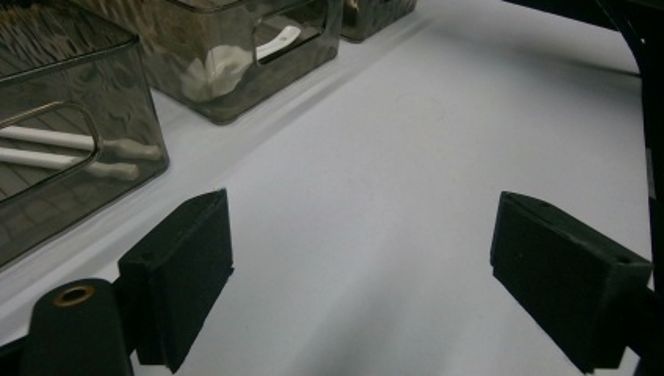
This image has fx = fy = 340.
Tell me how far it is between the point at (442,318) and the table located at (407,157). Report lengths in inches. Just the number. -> 4
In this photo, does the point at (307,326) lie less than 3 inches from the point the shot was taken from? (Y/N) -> N
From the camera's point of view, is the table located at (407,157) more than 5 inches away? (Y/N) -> Y
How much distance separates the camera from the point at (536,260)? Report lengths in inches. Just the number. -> 3
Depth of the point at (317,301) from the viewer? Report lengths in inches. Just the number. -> 6
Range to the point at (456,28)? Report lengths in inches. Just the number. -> 16
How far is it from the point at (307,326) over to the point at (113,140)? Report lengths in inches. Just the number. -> 5
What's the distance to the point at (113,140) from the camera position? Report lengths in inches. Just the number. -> 6
